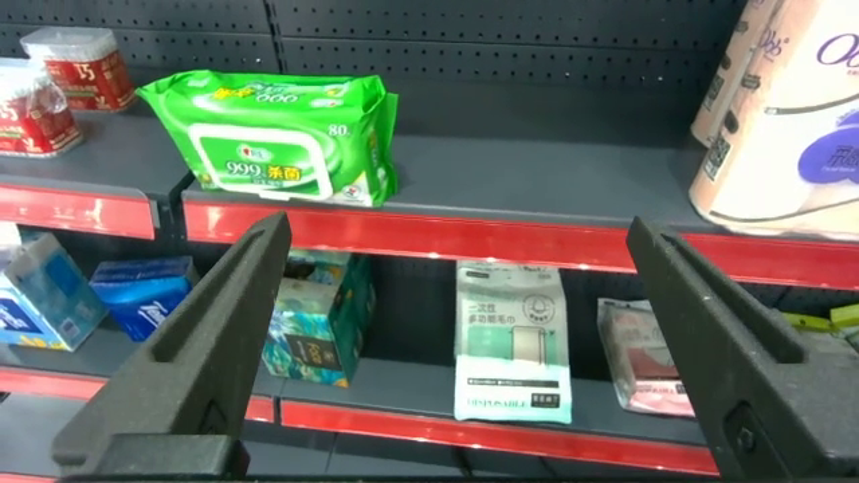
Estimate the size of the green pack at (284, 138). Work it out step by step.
True size ≈ 17.3 cm
Edge pixels: (171, 135), (391, 142)
Apparent size = √((391 − 171)² + (142 − 135)²) = 220 px
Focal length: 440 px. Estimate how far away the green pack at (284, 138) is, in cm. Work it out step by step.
Distance from the camera = focal length × true size ÷ apparent size = 440 × 17.3 ÷ 220 = 34.6 cm
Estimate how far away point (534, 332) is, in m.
0.649
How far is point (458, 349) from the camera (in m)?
0.641
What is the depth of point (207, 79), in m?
0.354
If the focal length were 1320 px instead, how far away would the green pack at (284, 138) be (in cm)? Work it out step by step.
Distance from the camera = focal length × true size ÷ apparent size = 1320 × 17.3 ÷ 220 = 103.8 cm
